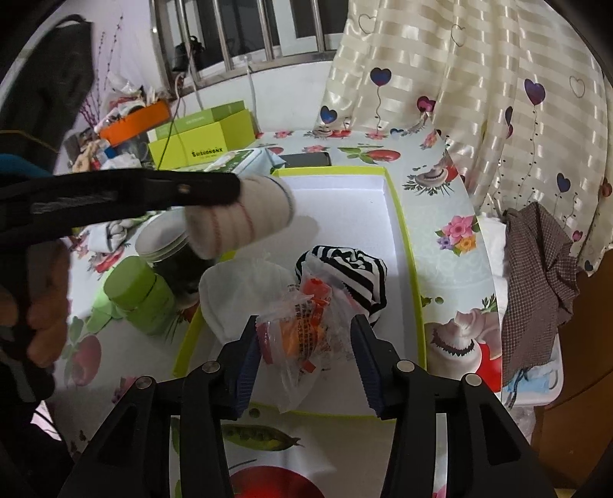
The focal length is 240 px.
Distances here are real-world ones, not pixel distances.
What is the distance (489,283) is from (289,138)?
1.810 ft

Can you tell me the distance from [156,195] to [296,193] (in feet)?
0.825

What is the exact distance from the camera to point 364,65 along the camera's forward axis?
363 mm

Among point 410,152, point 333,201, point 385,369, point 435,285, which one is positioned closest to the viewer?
point 385,369

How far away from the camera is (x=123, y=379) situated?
149mm

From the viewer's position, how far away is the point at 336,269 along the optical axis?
156 millimetres

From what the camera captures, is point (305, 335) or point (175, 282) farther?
point (175, 282)

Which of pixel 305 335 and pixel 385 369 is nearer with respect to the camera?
pixel 385 369

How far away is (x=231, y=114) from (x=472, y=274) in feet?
1.886

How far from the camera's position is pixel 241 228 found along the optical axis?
138 millimetres

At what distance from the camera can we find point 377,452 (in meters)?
0.104

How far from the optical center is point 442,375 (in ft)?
0.430

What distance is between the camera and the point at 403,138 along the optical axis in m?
0.444

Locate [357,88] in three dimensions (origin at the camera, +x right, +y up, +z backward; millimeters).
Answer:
(114, 378, -409)

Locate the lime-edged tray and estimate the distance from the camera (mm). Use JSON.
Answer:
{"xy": [402, 230], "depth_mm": 199}

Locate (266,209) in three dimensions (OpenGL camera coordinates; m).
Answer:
(-0.026, 0.033, -0.149)

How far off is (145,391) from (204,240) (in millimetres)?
93

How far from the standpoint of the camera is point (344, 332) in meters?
0.123

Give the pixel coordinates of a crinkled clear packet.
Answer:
[302, 330]
